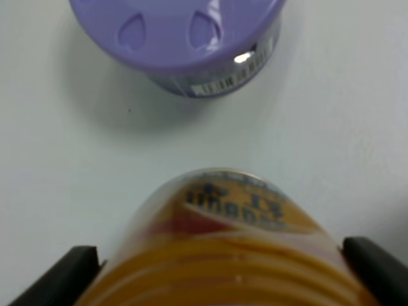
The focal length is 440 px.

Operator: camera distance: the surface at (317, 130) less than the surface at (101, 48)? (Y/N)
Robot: N
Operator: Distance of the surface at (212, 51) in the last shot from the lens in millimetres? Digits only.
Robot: 127
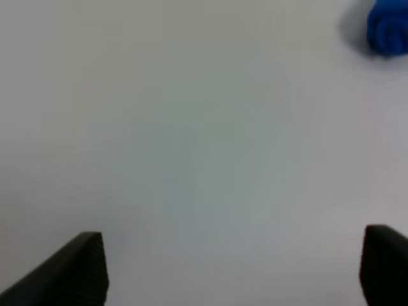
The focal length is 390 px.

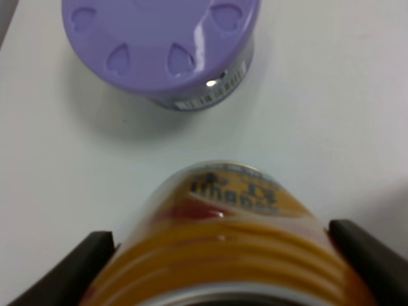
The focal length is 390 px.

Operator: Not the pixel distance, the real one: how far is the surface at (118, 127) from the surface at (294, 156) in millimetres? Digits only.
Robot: 84
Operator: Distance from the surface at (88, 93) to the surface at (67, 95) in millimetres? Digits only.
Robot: 12
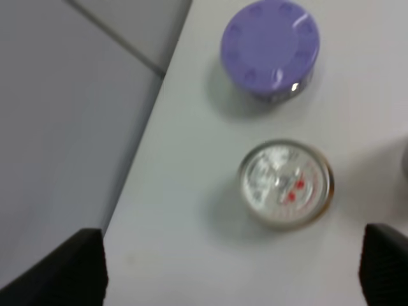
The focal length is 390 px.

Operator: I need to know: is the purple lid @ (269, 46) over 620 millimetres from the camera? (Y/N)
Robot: N
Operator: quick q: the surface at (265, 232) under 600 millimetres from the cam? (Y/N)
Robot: Y
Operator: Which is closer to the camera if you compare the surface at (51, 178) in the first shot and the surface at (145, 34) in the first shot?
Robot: surface at (145, 34) in the first shot
